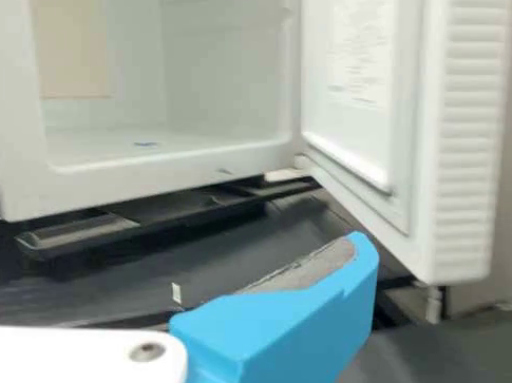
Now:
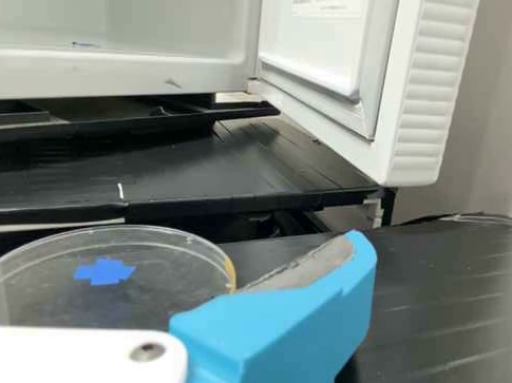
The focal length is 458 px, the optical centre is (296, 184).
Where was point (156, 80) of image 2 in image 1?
[209, 171]
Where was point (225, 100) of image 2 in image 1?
[274, 178]
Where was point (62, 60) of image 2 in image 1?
[124, 168]
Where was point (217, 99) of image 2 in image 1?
[267, 178]
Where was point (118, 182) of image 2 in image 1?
[175, 282]
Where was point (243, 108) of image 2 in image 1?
[291, 184]
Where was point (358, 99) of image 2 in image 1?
[392, 193]
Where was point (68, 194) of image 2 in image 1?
[129, 301]
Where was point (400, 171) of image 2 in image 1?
[445, 268]
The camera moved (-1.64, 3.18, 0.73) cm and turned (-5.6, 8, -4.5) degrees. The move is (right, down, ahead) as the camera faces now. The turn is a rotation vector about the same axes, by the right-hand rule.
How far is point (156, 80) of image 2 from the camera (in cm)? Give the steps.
In image 1: (209, 171)
Lens distortion: small
With the camera's turn undone = (209, 171) rotated by (5.6, -8, 4.5) degrees = (143, 115)
Shift in y = 115 - 80 = 35 px
Pixels from centre = 115 - 184 = -69 px
Depth = (focal length * move down - pixels from centre * move ahead) / shift = (458 * 3.18 - (-69) * 0.73) / 35 = (1456.44 - (-50.37)) / 35 = 1506.81 / 35 = 43.1 cm
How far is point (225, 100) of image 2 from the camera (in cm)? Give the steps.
In image 1: (274, 178)
Lens distortion: small
With the camera's turn undone = (274, 178) rotated by (5.6, -8, 4.5) degrees = (211, 128)
Shift in y = 128 - 100 = 28 px
Pixels from centre = 128 - 184 = -56 px
Depth = (focal length * move down - pixels from centre * move ahead) / shift = (458 * 3.18 - (-56) * 0.73) / 28 = (1456.44 - (-40.88)) / 28 = 1497.32 / 28 = 53.5 cm
